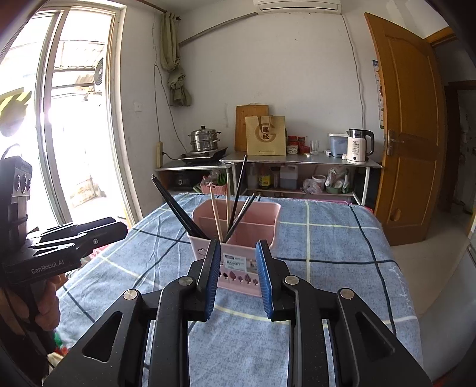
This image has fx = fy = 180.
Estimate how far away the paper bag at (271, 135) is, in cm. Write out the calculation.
True span ≈ 30.2 cm
Endpoints: (246, 136), (285, 135)
Span in the image = √((285 − 246)² + (136 − 135)²) = 39 px
Distance = focal length × true span ÷ span in the image = 180 × 30.2 ÷ 39 = 139.4 cm
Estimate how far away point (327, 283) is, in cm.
28.6
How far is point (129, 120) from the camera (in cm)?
118.2
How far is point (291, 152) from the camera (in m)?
1.424
